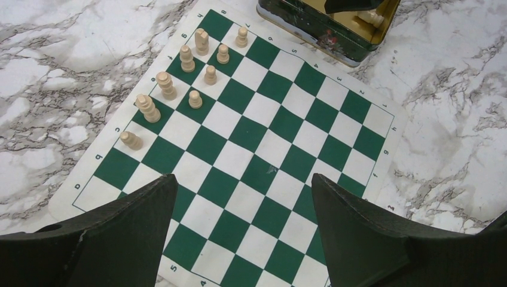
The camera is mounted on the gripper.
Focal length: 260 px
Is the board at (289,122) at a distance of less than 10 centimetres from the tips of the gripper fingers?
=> No
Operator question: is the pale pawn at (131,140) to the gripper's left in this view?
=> Yes
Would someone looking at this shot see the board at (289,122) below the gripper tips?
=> No
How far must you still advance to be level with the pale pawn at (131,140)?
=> Roughly 0.099 metres
